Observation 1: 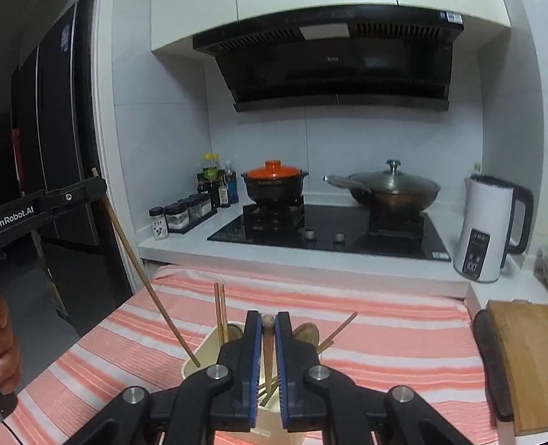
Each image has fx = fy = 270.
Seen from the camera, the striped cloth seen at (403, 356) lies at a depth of forty-two centimetres.
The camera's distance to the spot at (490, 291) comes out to forty-seven centimetres.
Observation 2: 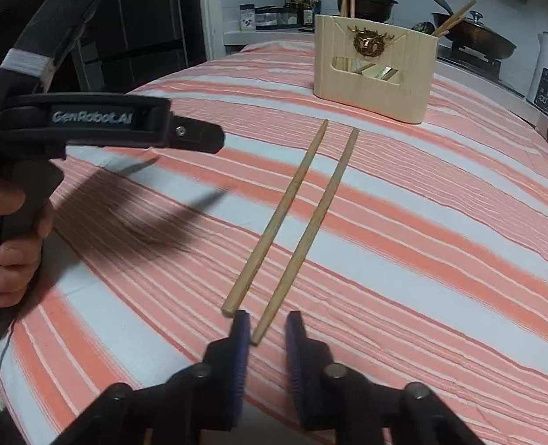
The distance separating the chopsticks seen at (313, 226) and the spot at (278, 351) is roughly eight centimetres.
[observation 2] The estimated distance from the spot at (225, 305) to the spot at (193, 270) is three centimetres.
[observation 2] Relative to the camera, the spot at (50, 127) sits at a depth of seven centimetres.
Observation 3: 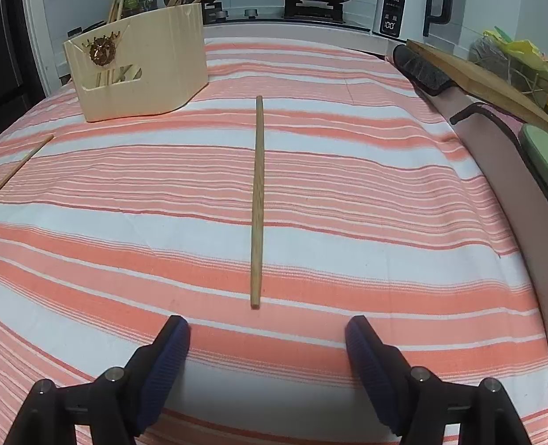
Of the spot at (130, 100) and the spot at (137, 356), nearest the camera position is the spot at (137, 356).
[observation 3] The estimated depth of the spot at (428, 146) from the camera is twenty-two centimetres.
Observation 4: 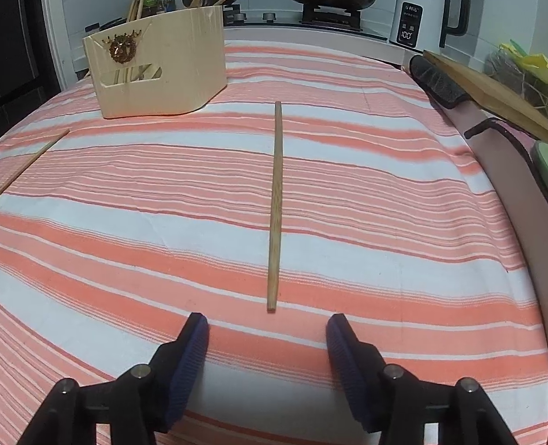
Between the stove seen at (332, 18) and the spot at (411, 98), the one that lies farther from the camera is the stove seen at (332, 18).
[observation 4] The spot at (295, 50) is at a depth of fifty-three centimetres.
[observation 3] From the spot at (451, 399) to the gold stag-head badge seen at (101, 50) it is thirty-eight centimetres.
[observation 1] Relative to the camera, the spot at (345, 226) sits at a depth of ninety centimetres.
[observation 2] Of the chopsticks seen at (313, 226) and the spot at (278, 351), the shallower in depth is the spot at (278, 351).
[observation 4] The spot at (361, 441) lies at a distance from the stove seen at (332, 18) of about ninety-six centimetres.
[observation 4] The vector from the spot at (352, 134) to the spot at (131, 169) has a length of twenty centimetres.
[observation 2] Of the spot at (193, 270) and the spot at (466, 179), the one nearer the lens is the spot at (193, 270).
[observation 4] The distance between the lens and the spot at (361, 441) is eight centimetres.
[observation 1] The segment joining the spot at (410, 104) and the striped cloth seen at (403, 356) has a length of ninety-four centimetres.
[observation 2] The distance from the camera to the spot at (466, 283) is fourteen centimetres.
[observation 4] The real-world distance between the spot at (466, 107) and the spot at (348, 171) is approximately nineteen centimetres.
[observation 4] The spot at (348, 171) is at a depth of twenty centimetres.
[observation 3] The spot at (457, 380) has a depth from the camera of nine centimetres.
